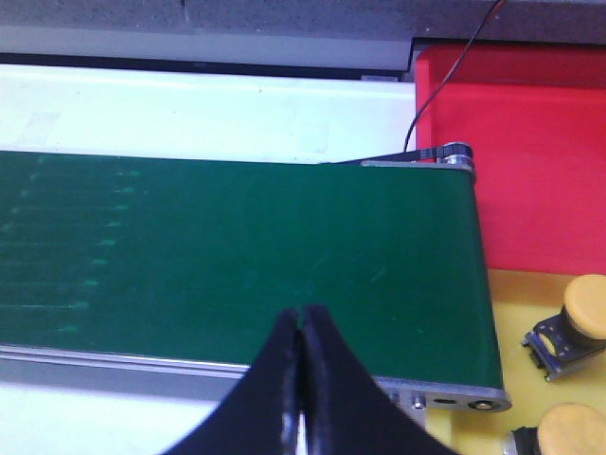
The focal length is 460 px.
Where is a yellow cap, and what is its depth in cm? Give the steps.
Position in the image: (585, 291)
Edge pixels: (585, 275), (585, 335)
Size in the image = 335 - 275 = 60 px
Physical size ≈ 3.3 cm
Distance = focal length · physical size / size in the image = 460 · 3.3 / 60 = 25.3 cm
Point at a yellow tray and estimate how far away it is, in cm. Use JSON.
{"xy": [526, 298], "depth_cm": 33.2}
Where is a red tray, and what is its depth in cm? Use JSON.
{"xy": [526, 104], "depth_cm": 45.8}
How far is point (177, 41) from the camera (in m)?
0.49
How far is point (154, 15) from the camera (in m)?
0.46
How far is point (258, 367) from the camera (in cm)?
8.6
